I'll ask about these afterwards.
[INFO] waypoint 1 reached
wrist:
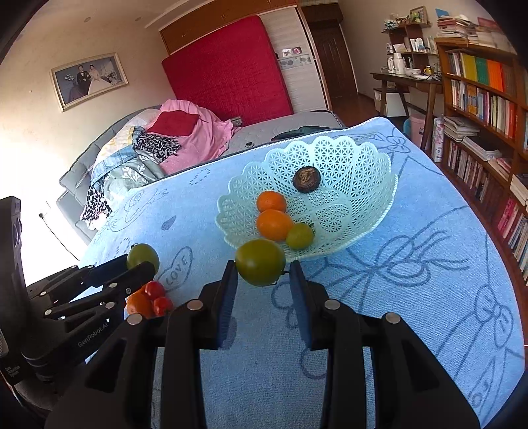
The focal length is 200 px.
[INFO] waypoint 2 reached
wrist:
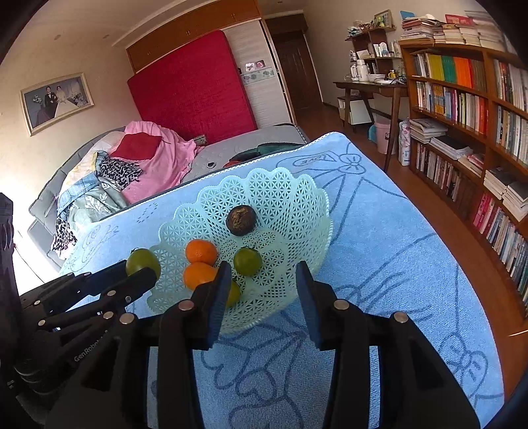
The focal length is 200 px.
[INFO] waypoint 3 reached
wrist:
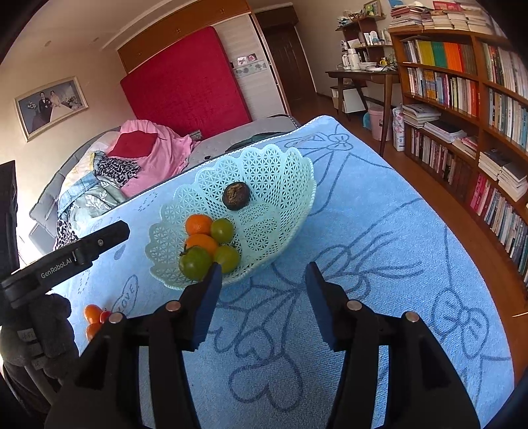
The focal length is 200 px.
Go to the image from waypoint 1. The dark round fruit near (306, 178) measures 4 centimeters across.
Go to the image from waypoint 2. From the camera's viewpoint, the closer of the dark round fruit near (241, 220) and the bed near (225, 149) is the dark round fruit.
